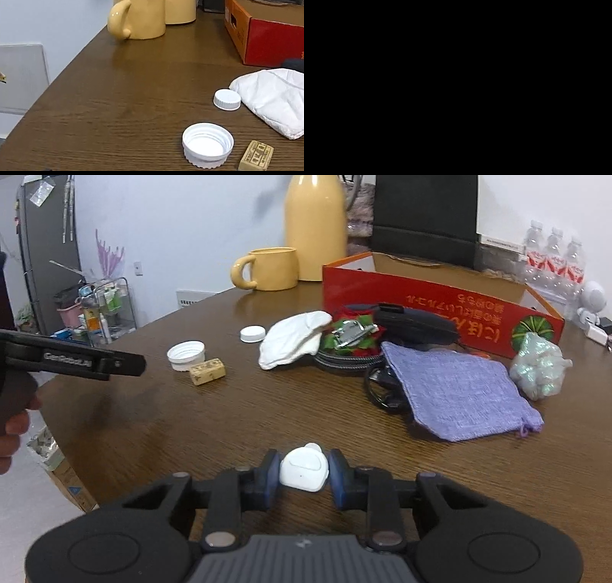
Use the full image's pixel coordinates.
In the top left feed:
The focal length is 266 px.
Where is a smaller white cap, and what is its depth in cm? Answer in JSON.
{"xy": [226, 99], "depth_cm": 27.2}
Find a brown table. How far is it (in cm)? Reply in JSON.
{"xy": [129, 96], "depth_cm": 30.1}
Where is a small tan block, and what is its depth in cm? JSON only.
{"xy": [256, 158], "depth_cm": 19.6}
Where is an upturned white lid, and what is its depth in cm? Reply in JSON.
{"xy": [208, 144], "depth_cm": 20.6}
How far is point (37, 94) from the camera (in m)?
1.04
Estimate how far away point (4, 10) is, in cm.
87.0
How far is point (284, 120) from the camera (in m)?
0.23
